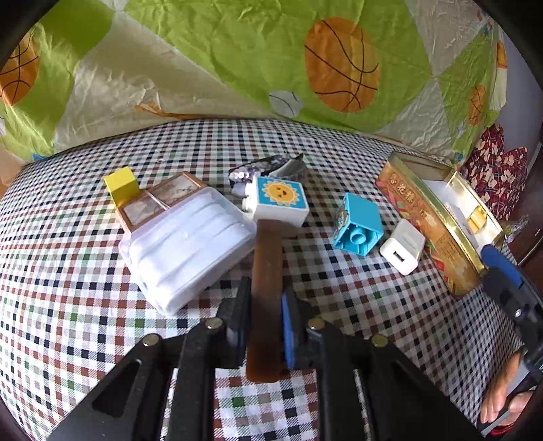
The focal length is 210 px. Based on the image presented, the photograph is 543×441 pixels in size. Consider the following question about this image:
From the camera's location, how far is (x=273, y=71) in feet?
0.713

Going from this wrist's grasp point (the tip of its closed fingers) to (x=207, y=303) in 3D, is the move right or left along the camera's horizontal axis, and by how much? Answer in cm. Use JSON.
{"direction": "left", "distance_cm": 3.5}

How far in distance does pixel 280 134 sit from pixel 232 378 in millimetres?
290

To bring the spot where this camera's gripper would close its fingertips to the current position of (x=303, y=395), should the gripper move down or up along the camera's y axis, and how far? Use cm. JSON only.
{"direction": "down", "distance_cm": 5.8}

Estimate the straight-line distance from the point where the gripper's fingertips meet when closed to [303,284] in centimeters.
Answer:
2.8

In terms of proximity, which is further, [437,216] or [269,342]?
[437,216]

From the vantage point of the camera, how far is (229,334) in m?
0.076

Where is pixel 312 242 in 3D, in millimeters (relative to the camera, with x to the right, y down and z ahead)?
(38, 8, 163)

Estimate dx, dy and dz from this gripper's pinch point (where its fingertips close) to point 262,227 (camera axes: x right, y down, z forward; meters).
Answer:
(-0.001, -0.038, 0.005)

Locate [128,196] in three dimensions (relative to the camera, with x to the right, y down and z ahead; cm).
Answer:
(-10.9, -2.9, 13.8)

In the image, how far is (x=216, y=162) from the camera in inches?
8.35

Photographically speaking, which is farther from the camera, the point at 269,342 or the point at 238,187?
the point at 238,187

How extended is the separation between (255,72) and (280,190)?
19.9 cm

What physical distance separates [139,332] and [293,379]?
0.094 meters

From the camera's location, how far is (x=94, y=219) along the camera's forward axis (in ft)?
0.451

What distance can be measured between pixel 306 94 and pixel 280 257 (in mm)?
261

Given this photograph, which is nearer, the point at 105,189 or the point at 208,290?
the point at 208,290

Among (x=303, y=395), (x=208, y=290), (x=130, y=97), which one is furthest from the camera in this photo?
(x=130, y=97)

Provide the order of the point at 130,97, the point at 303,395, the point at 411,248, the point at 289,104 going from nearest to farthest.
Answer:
the point at 303,395, the point at 411,248, the point at 130,97, the point at 289,104

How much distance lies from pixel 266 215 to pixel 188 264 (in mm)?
60

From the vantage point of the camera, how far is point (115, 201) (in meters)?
0.131

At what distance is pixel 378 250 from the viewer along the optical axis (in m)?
0.170

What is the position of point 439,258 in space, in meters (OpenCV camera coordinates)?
(0.189, 0.028, 0.164)

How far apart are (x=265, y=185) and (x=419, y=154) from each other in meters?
0.500

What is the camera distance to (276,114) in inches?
11.90

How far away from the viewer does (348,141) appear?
32.1cm

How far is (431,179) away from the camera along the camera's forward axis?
11.92 inches
